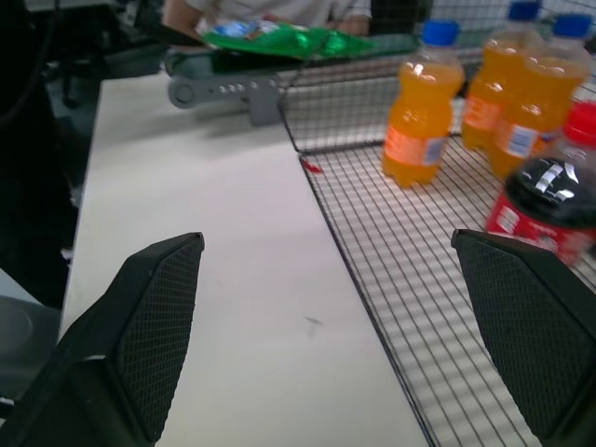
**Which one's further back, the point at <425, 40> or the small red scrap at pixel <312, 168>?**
small red scrap at pixel <312, 168>

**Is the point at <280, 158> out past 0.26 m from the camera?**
yep

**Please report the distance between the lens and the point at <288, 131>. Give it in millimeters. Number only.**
492

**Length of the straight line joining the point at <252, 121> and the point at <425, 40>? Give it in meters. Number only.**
0.246

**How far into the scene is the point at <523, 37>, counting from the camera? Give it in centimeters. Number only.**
37.5

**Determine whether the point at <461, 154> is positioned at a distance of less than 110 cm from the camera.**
yep

